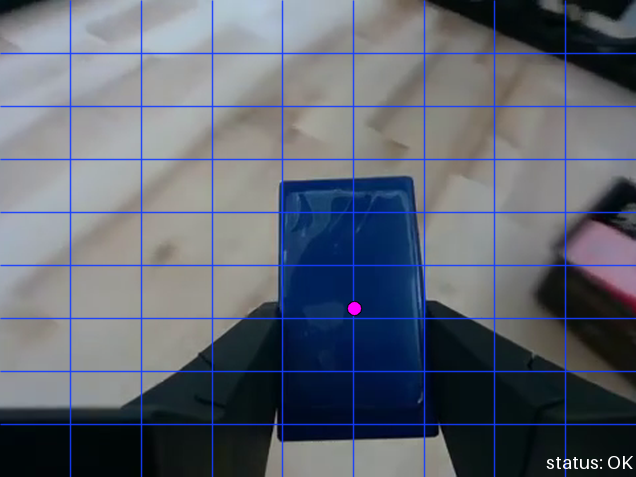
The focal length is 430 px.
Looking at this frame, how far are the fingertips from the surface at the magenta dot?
1 inch, roughly.
